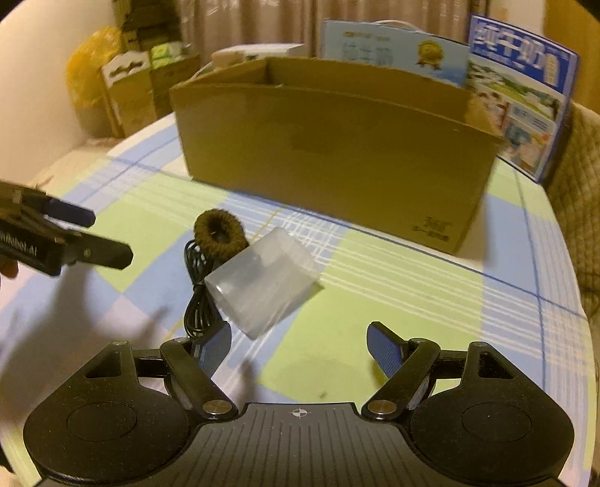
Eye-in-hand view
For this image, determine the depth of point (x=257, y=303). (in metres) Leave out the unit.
0.194
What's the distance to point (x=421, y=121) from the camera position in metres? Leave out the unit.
0.179
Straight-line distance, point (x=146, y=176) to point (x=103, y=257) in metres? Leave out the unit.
0.267
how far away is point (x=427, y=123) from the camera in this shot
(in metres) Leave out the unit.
0.178
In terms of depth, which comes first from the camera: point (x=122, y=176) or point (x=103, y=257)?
point (x=103, y=257)
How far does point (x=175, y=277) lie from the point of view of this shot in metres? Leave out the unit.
0.233
